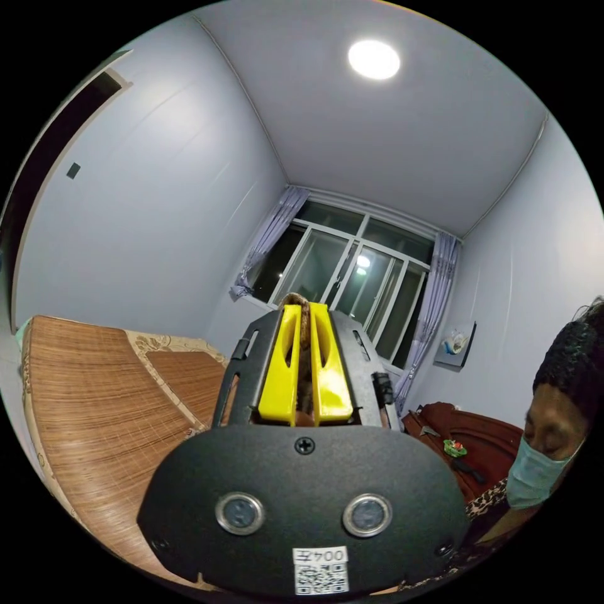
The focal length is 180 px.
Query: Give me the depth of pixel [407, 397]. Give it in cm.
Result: 206.7 centimeters.
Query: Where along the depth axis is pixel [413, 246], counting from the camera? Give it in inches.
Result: 100.0 inches.
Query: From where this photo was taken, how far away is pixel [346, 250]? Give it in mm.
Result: 2774 millimeters.
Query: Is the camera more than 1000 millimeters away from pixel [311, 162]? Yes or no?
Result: Yes.
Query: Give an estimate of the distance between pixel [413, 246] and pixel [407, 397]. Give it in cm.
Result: 235.1 centimeters.
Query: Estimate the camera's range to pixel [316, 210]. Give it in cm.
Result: 304.1 centimeters.
